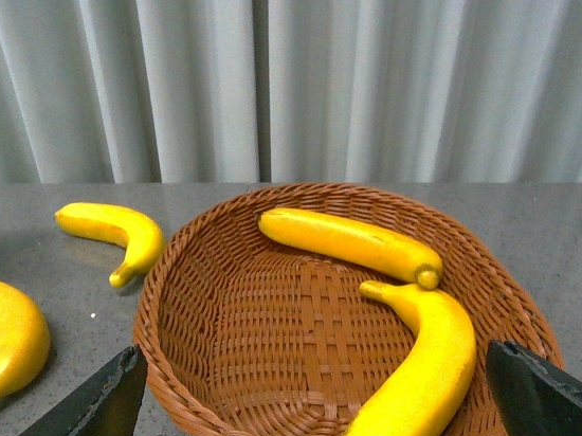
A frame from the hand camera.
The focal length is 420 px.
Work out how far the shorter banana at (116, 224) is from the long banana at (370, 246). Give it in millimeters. 269
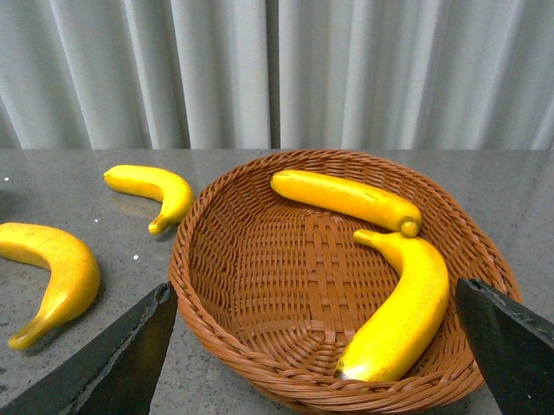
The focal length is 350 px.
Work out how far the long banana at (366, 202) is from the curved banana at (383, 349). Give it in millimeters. 188
